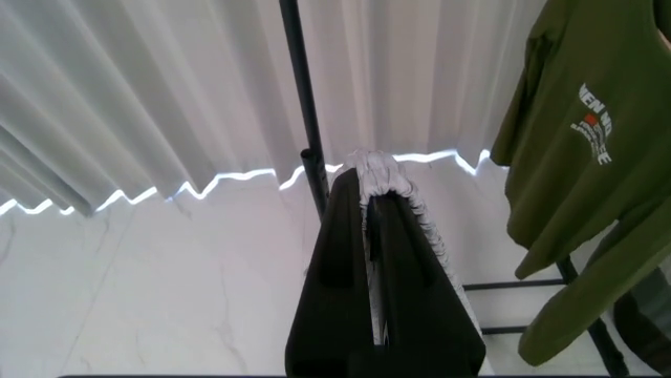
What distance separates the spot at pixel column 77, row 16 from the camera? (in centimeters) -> Roughly 97.7 centimeters from the viewpoint.
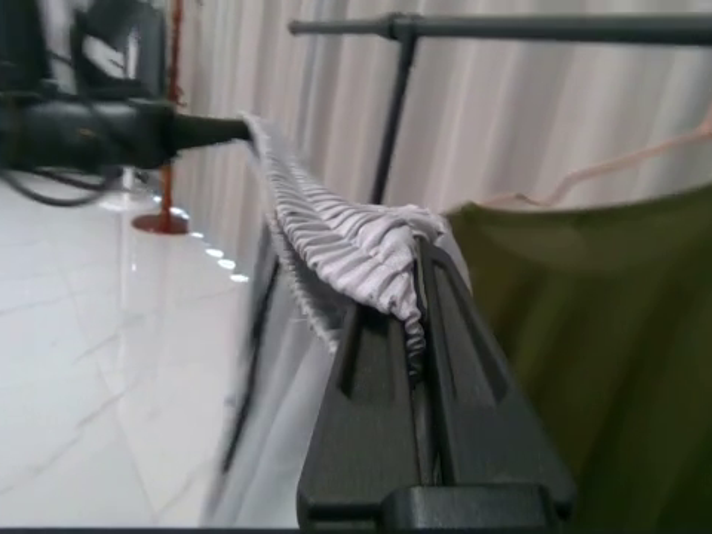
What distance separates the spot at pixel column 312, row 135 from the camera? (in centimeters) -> Roughly 206.0 centimeters from the viewpoint.
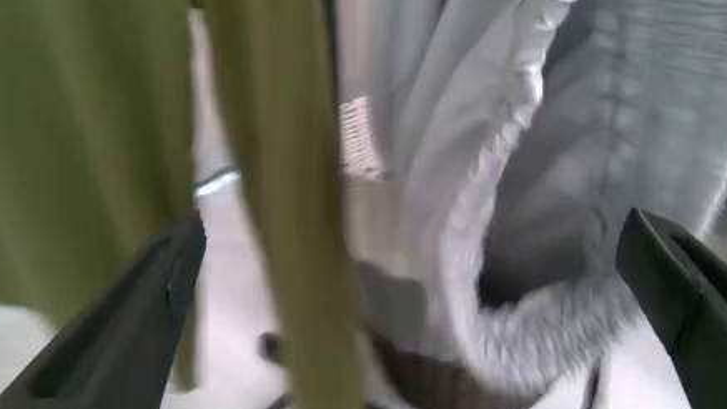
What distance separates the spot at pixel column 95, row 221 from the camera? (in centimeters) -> Roughly 41.0 centimeters from the viewpoint.
